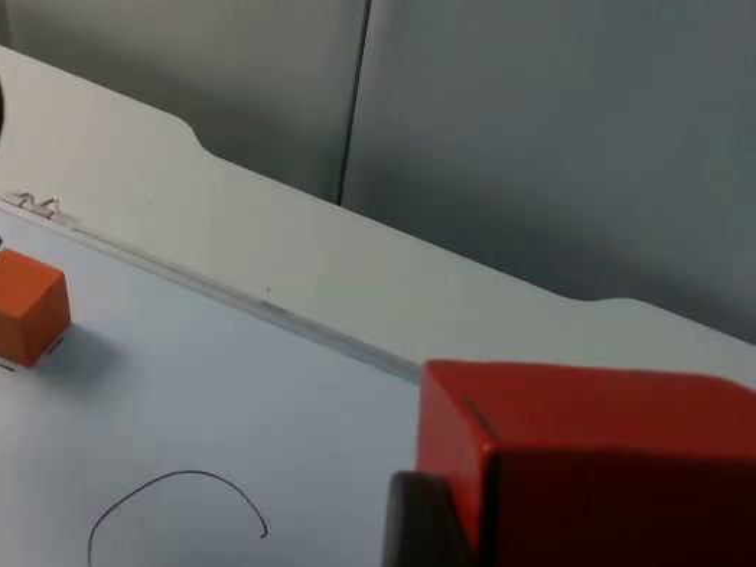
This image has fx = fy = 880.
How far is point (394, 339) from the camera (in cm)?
65.9
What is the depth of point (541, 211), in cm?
73.7
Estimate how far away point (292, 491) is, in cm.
55.4
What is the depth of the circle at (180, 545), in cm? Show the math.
Physical size ≈ 10.4 cm
Endpoints: (88, 545), (266, 545)
Size in pixels = 266 - 88 = 178 px
Depth = focal length * physical size / size in pixels = 880 * 10.4 / 178 = 51.4 cm
